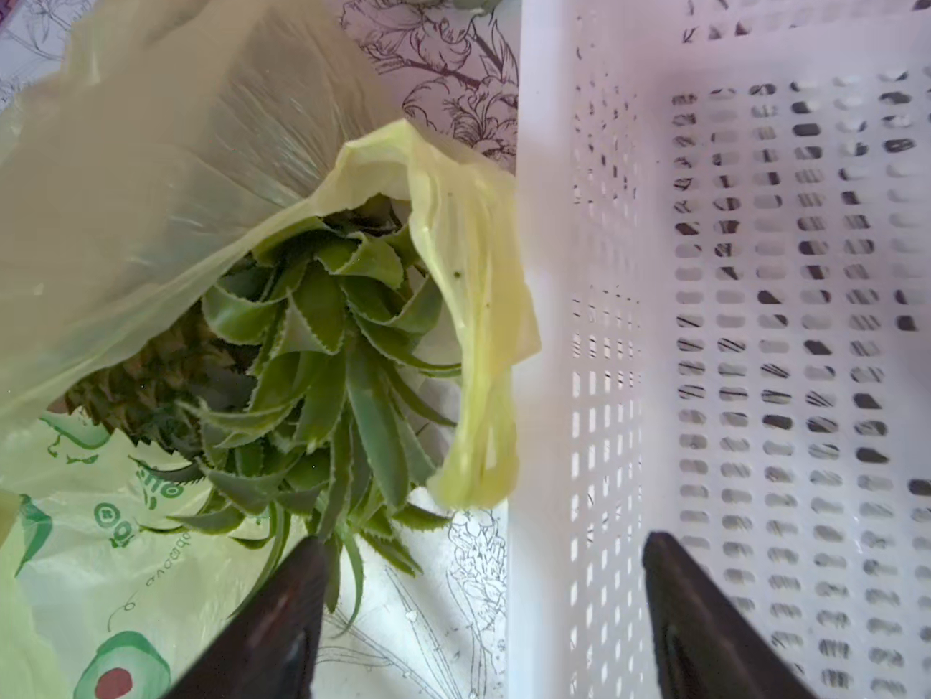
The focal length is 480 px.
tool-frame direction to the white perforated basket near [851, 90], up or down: Up.
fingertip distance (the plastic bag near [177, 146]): 13.9 cm.
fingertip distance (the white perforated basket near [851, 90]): 23.1 cm.
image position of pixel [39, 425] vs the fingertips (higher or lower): Higher.
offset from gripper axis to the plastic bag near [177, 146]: Left: 9.3 cm, then up: 5.9 cm.
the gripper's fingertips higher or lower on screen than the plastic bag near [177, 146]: Lower.
